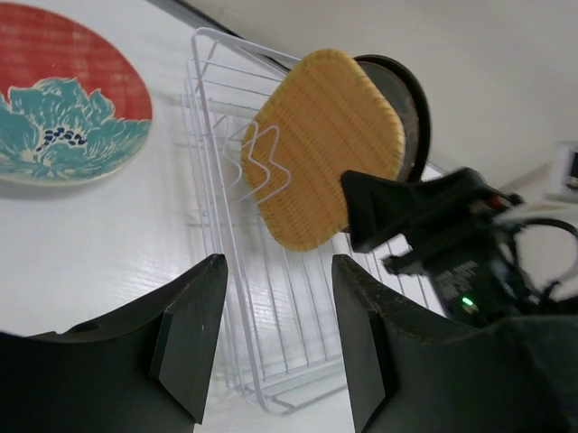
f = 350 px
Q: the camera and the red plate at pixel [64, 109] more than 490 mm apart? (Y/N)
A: N
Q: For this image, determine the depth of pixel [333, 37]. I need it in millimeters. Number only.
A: 591
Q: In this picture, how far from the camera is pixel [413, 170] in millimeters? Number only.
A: 373
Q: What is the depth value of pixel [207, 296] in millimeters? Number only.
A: 117
